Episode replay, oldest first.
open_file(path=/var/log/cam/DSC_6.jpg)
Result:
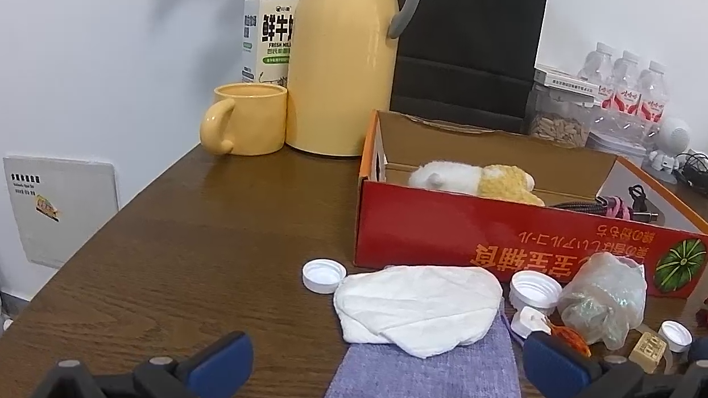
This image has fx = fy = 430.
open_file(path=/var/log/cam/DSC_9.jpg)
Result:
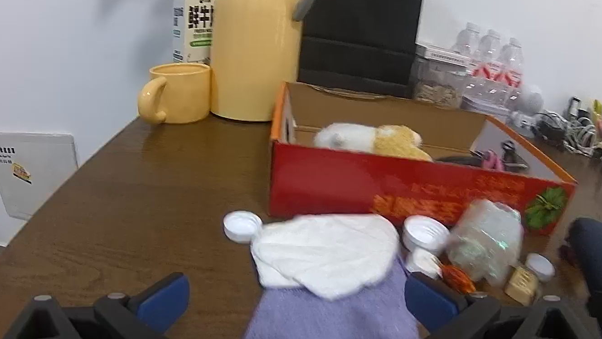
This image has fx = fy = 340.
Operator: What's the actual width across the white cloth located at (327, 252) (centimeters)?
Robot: It measures about 10.3 centimeters.
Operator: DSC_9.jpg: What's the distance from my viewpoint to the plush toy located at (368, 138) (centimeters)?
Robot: About 35.4 centimeters.
